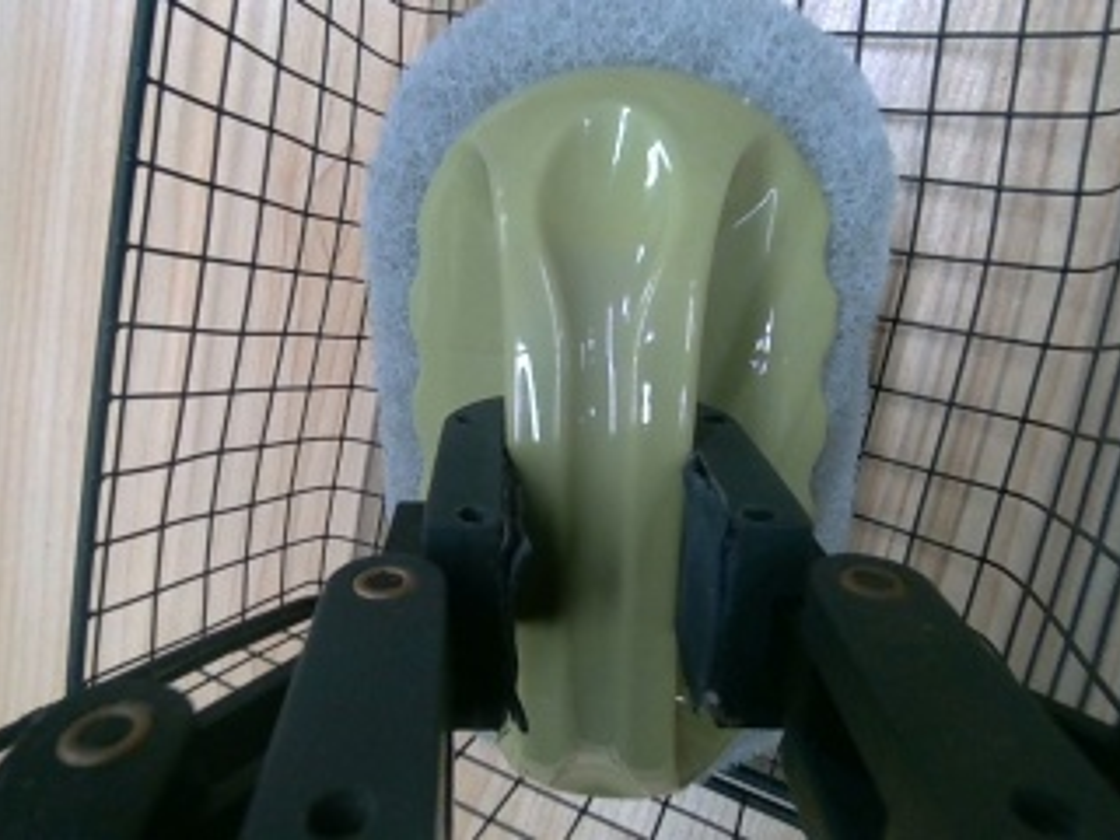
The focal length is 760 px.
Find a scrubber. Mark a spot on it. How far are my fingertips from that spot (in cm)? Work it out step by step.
Where the fingertips would meet: at (572, 470), depth ≈ 11.4 cm
Scrubber: at (635, 183), depth ≈ 8.9 cm
Forward = object depth - fingertip depth = 8.9 - 11.4 = -2.5 cm
Right of the fingertips ≈ 0.5 cm
Down from the fingertips ≈ -3.5 cm
Distance = sqrt(forward^2 + right^2 + down^2) = sqrt((-2.5)^2 + 0.5^2 + (-3.5)^2) = 4.3 cm
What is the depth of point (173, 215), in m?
0.23
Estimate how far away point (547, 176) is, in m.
0.09
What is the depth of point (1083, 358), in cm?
13.7
